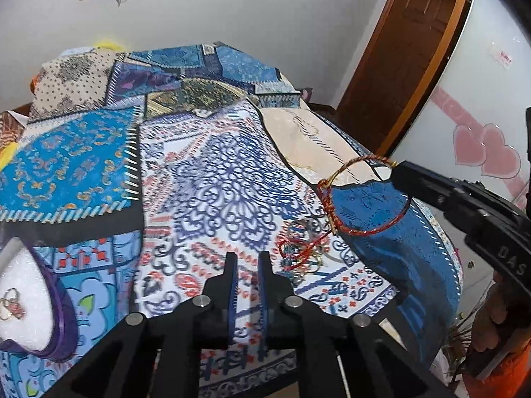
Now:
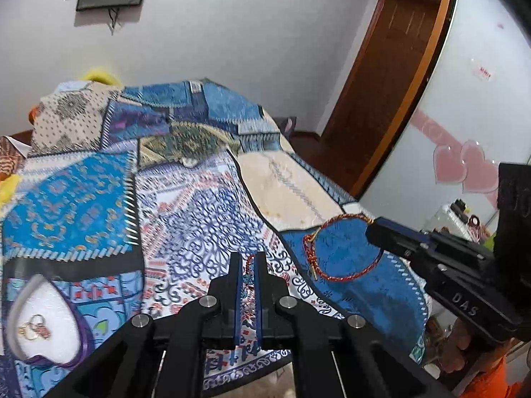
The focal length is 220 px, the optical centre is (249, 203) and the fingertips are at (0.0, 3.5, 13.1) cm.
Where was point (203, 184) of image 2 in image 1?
[220, 129]
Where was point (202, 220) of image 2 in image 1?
[220, 165]
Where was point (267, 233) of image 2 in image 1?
[299, 185]
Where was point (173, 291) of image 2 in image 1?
[179, 255]
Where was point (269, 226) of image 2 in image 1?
[301, 178]
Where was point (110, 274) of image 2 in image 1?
[101, 236]
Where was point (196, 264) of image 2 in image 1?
[211, 218]
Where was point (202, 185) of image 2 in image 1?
[219, 130]
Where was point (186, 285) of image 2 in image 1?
[198, 246]
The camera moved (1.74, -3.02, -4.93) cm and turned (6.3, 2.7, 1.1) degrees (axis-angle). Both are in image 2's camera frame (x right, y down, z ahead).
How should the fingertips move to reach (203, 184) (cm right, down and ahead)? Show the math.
Same point in image 1: (220, 129)
Lens distortion: too large to triangulate
Depth by eye ≈ 29.4 cm
Right of the camera ≈ -6.3 cm
Down from the camera ≈ -2.6 cm
Offset = (right, down, depth) - fingertips = (-6.3, -2.6, 29.4) - (0.0, 3.5, 13.1) = (-6.3, -6.1, 16.3) cm
Would the fingertips close on that exact spot? no
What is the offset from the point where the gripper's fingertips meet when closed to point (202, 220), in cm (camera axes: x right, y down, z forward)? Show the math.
Same point in image 1: (220, 165)
Lens distortion: small
Without the rotation = (220, 165) rotated by (-6.3, -2.7, -1.1) degrees = (209, 190)
Disparity in y = 190 - 220 = -30 px
Pixels from centre = 190 - 203 = -13 px
Depth = (focal length * move down - pixels from centre * move ahead) / disparity = (220 * (-3.02) - (-13) * (-4.93)) / (-30) = (-664.4 - 64.09) / (-30) = -728.49 / (-30) = 24.3 cm
Right of the camera = (x - centre x) * depth / focal length = (202 - 249) * 24.3 / 220 = -5.2 cm
Down from the camera = (y - centre y) * depth / focal length = (220 - 203) * 24.3 / 220 = 1.9 cm
Offset = (right, down, depth) - fingertips = (-5.2, 1.9, 24.3) - (0.0, 3.5, 13.1) = (-5.2, -1.6, 11.2) cm
Would the fingertips close on that exact spot? no
